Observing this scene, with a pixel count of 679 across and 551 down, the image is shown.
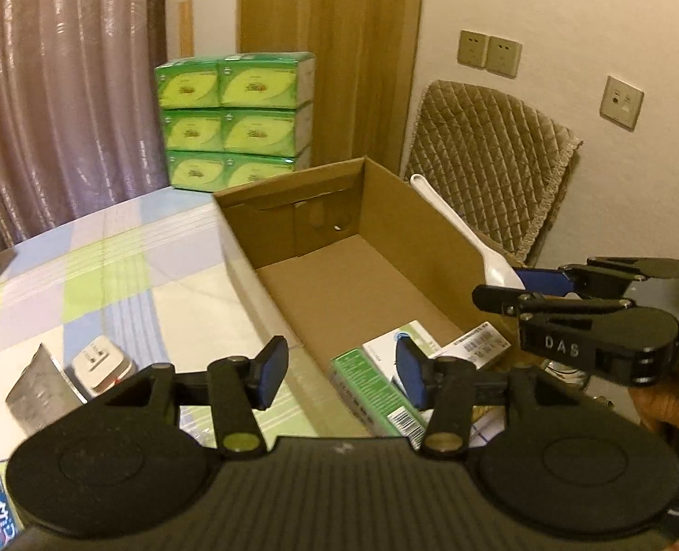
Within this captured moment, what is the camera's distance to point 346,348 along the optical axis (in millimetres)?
374

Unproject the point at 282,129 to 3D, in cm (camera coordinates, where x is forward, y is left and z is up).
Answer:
(50.1, 9.0, 22.7)

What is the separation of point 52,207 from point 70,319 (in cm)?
115.1

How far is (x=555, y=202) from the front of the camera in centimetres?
62.3

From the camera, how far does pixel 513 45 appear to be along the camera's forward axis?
568 mm

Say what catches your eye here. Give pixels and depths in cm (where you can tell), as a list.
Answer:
- white speckled spoon [501, 271]: 22.4 cm
- quilted cover [490, 164]: 69.4 cm
- green carton [374, 396]: 27.0 cm
- open cardboard box [305, 261]: 47.6 cm
- silvery packet [41, 391]
- barcoded white carton [481, 345]: 31.5 cm

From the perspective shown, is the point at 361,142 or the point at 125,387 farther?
the point at 361,142

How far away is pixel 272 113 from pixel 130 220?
31.4cm

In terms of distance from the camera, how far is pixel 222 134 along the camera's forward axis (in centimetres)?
52.2

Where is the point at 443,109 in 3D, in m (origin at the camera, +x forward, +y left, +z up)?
(0.741, -0.252, 0.401)

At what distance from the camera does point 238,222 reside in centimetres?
39.6

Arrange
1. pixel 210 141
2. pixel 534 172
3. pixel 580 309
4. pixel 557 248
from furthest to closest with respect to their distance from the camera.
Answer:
1. pixel 557 248
2. pixel 534 172
3. pixel 210 141
4. pixel 580 309

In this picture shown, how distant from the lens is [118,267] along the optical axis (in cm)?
44.2

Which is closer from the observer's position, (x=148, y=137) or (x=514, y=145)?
(x=514, y=145)

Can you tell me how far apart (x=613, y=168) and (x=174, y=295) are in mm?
808

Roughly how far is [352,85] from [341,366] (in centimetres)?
69.5

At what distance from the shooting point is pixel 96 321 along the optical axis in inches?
14.41

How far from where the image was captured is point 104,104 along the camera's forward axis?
39.39 inches
